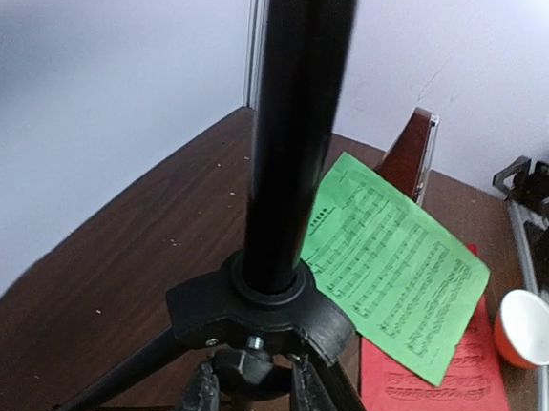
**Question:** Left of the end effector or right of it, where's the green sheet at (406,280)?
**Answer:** right

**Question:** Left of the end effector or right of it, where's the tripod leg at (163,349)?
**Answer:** left

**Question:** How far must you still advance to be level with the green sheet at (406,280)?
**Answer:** 26.0 centimetres

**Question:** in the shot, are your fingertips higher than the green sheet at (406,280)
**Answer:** no

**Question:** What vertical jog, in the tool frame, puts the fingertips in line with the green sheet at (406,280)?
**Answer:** down: 16.6 centimetres

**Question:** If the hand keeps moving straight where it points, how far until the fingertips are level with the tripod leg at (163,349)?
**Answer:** 1.5 centimetres

